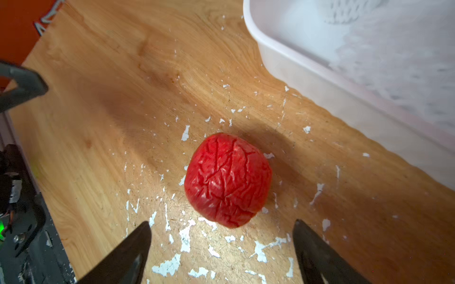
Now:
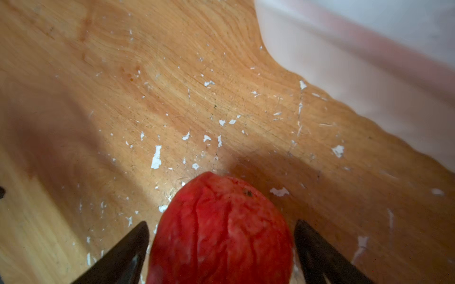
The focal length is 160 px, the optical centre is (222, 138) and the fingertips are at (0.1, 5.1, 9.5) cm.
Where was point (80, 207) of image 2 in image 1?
[125, 168]
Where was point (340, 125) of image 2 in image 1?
[309, 113]
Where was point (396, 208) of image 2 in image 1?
[341, 165]
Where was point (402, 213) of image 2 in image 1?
[345, 168]
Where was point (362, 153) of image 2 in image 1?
[321, 131]
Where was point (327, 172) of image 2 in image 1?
[299, 143]
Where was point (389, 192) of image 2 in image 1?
[337, 155]
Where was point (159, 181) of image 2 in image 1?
[186, 149]
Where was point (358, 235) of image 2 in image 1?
[317, 182]
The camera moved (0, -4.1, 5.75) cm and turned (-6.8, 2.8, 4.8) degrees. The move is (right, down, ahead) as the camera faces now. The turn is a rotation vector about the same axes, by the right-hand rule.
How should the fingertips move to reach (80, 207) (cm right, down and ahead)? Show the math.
Match in image 1: (125, 168)
Lens distortion: small
With the camera's turn undone = (125, 168) rotated by (6.8, -2.8, -4.8) degrees = (118, 158)
Parallax in y = 158 - 207 = -49 px
Pixels from centre = 158 - 138 = 20 px
Depth = (focal length * move down - pixels from centre * move ahead) / parallax = (160 * (-4.1) - 20 * 5.75) / (-49) = (-656 - 115) / (-49) = -771 / (-49) = 15.7 cm
Right of the camera ~ -14.0 cm
Down from the camera ~ 6.4 cm
From the fingertips = (right, down, depth) - fingertips = (-14.0, 6.4, 15.7) - (0.1, 5.1, 9.5) = (-14.1, 1.3, 6.2) cm
Is that point where the fingertips would close? no
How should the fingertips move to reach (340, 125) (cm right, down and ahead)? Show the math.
Match in image 1: (309, 113)
Lens distortion: small
With the camera's turn undone = (309, 113) rotated by (6.8, -2.8, -4.8) degrees = (298, 87)
Parallax in x = 298 - 340 = -42 px
Pixels from centre = 298 - 222 = 76 px
Depth = (focal length * move right - pixels from centre * move ahead) / parallax = (160 * 0 - 76 * 5.75) / (-42) = (0 - 437) / (-42) = -437 / (-42) = 10.4 cm
Right of the camera = (x - centre x) * depth / focal length = (340 - 222) * 10.4 / 160 = 7.7 cm
Down from the camera = (y - centre y) * depth / focal length = (125 - 138) * 10.4 / 160 = -0.8 cm
From the fingertips = (right, down, depth) - fingertips = (7.7, -0.8, 10.4) - (0.1, 5.1, 9.5) = (7.6, -5.9, 0.9) cm
Is that point where the fingertips would close? no
